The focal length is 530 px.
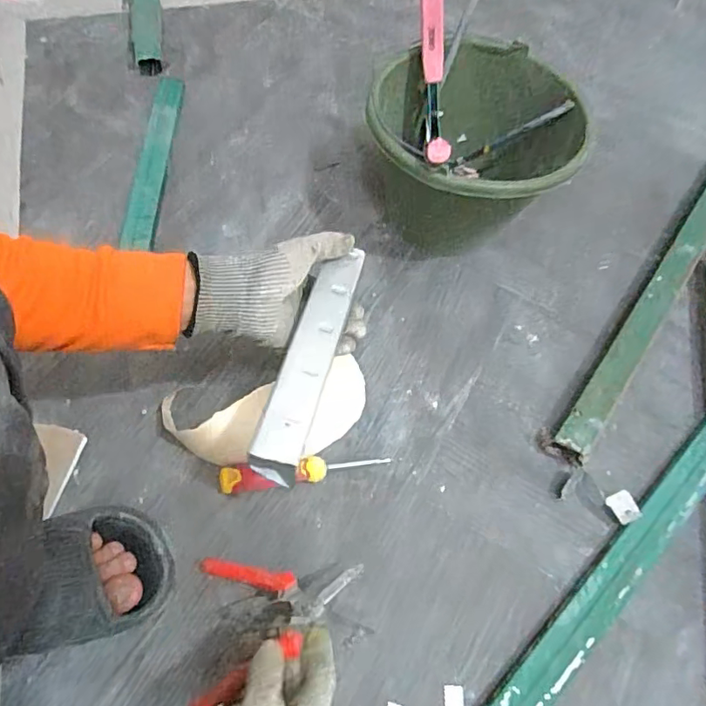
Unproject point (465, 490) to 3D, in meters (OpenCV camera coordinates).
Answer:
(0.117, 0.149, 0.577)

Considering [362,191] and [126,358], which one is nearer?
[126,358]

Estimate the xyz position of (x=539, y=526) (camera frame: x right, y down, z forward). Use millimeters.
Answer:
(192, 183, 565)

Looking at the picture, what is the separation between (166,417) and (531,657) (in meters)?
0.43

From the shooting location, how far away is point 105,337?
398 mm

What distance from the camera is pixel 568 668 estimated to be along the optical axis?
0.49 m

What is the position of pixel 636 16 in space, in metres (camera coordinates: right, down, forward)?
(0.533, -0.638, 1.080)

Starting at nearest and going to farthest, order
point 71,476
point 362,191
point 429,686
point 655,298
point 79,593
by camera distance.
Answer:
point 79,593, point 429,686, point 71,476, point 655,298, point 362,191

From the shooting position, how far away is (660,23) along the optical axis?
1065 mm

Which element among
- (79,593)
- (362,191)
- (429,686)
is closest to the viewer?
(79,593)

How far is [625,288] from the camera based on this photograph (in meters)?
0.73

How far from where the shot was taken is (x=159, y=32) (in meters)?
0.88

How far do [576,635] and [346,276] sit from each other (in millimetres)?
396

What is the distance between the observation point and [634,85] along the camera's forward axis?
0.95m

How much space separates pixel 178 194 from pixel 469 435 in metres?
0.52

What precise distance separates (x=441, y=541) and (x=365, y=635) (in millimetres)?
120

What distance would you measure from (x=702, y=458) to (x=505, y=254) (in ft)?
1.08

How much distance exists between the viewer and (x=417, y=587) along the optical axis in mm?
527

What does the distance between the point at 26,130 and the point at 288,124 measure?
15.59 inches

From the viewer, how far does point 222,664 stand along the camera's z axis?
47.4 centimetres

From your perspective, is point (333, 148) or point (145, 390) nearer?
point (145, 390)

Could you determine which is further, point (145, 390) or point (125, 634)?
point (145, 390)

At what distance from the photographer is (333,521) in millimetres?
547
